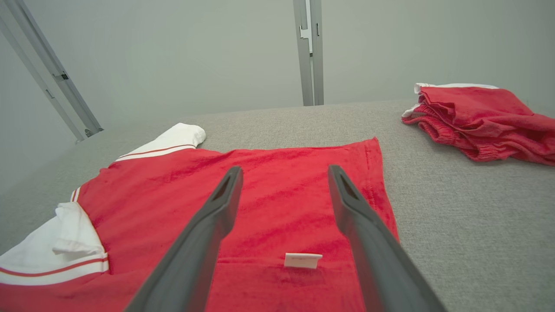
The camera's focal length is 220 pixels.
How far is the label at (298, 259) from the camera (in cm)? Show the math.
Real size ~ 2.6 cm
Edge pixels: (285, 259), (317, 261)
Size in pixels = sqrt((317 - 285)**2 + (261 - 259)**2) = 32 px
Depth = focal length * real size / size in pixels = 220 * 2.6 / 32 = 17.9 cm
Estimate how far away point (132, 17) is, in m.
0.713
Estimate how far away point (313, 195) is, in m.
0.241
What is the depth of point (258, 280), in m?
0.176
